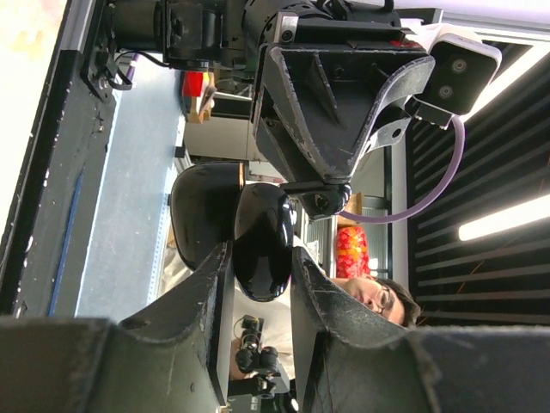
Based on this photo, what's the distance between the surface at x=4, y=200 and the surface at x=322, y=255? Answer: Approximately 376 cm
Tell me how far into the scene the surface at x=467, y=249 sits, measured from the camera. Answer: Approximately 347 cm
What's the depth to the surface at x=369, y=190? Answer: Approximately 442 cm
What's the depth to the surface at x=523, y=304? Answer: Approximately 276 cm
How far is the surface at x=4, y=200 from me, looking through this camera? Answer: Approximately 29 cm
